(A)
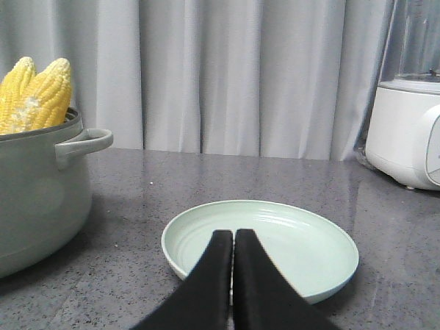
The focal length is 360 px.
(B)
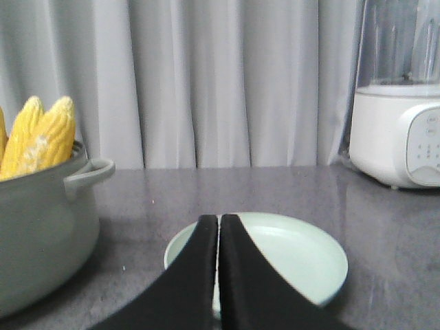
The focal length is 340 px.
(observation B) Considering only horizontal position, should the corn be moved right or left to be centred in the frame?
right
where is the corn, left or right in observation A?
left
